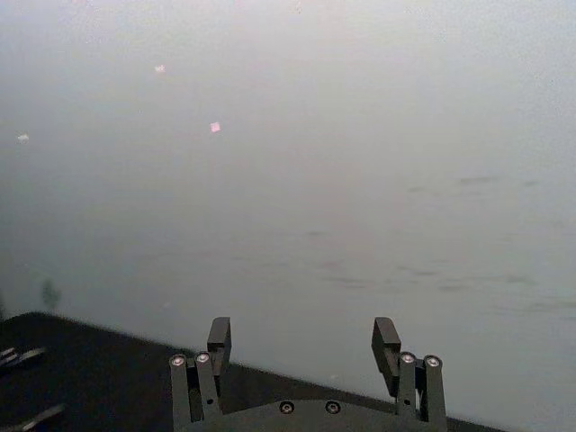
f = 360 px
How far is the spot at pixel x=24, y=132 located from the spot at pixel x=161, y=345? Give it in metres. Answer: 0.461
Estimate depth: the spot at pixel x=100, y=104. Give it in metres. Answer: 0.547
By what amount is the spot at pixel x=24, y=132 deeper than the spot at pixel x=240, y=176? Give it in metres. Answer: 0.173
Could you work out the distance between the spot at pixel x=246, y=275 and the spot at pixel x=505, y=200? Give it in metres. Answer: 0.333
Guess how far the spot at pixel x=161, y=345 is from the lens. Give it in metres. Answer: 0.612
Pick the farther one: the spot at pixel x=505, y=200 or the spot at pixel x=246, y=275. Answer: spot at pixel x=246, y=275
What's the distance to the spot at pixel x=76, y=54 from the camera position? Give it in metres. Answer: 0.543
